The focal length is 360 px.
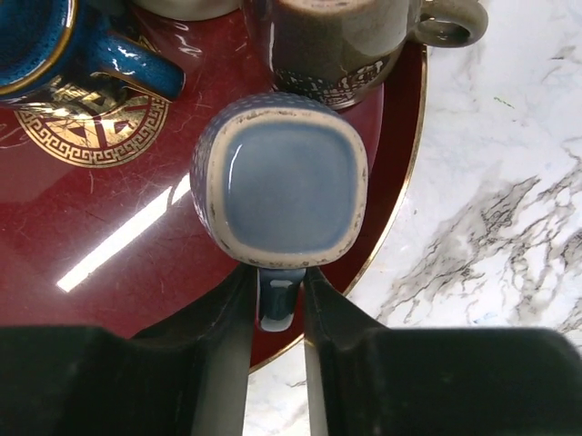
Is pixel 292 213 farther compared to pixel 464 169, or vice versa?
pixel 464 169

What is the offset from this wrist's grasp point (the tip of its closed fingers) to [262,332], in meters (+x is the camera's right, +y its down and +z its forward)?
(-0.009, 0.038, 0.032)

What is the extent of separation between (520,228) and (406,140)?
9.8 cm

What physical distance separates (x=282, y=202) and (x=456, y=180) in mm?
138

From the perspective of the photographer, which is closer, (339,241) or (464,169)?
(339,241)

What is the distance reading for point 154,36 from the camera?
0.529 ft

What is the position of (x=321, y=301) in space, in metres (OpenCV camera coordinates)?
(0.008, 0.021, 0.097)

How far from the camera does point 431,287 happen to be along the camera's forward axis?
0.205 metres

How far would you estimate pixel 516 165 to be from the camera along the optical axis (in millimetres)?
198

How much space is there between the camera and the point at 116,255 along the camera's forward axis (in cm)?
17.7

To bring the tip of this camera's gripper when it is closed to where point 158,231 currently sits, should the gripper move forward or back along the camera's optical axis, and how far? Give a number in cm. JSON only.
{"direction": "forward", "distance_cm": 2.8}

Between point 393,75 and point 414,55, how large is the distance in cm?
1.4

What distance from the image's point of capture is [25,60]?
100mm

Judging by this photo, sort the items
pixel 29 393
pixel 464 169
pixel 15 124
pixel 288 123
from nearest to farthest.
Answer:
1. pixel 29 393
2. pixel 288 123
3. pixel 15 124
4. pixel 464 169

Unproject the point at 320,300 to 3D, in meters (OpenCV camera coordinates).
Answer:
(0.007, 0.021, 0.098)

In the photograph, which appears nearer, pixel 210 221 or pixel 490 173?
pixel 210 221

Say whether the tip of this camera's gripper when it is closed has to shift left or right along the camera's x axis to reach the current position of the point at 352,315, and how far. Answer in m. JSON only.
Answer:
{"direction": "right", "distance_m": 0.021}

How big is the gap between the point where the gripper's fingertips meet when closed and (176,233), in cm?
6.1

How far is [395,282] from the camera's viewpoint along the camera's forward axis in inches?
7.96

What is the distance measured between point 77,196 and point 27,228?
2.9 cm

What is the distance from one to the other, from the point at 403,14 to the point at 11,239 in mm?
194

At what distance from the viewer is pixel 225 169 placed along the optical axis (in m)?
0.092

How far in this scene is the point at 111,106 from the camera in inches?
6.36

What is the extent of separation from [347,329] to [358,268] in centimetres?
9.4

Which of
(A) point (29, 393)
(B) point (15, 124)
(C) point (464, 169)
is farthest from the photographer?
(C) point (464, 169)

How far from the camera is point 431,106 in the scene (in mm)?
186

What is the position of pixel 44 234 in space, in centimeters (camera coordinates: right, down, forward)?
(-12.1, 0.6, 17.1)
